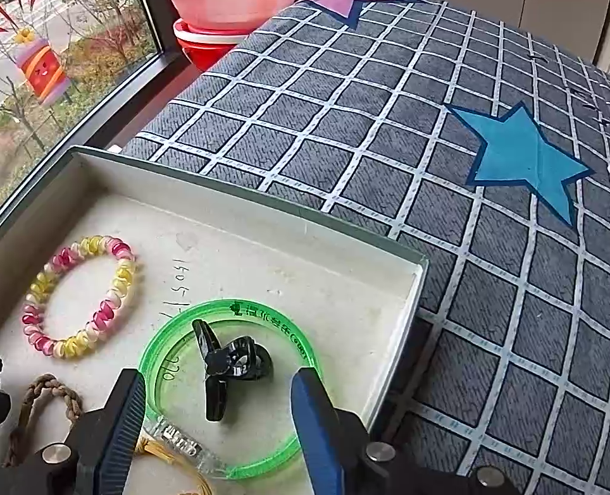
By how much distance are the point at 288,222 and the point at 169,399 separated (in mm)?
96

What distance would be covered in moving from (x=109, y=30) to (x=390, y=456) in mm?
1138

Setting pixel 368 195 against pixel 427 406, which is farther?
pixel 368 195

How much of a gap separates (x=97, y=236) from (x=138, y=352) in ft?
0.24

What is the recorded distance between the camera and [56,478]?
5.5 centimetres

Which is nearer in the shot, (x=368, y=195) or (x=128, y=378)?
(x=128, y=378)

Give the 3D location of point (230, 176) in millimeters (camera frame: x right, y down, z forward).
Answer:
(-44, -44, 230)

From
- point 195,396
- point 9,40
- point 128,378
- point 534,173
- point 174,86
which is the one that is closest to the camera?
point 128,378

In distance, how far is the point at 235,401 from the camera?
152 millimetres

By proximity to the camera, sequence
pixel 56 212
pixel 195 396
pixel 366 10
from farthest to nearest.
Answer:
pixel 366 10, pixel 56 212, pixel 195 396

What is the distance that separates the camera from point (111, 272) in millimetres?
187

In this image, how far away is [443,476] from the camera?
0.07 m

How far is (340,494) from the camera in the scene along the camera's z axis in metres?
0.07

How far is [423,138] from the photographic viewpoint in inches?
9.88

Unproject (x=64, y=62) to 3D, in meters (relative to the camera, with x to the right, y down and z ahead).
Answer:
(-0.561, -0.483, 0.755)

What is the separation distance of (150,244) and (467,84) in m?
0.29

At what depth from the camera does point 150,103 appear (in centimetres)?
101.2

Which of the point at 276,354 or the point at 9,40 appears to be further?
the point at 9,40

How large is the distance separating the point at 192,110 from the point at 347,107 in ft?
0.37

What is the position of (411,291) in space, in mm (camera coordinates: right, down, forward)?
(47, 18, 164)

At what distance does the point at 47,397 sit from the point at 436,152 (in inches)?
10.56

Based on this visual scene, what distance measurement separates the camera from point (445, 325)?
178 mm

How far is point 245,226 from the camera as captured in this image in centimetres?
19.3
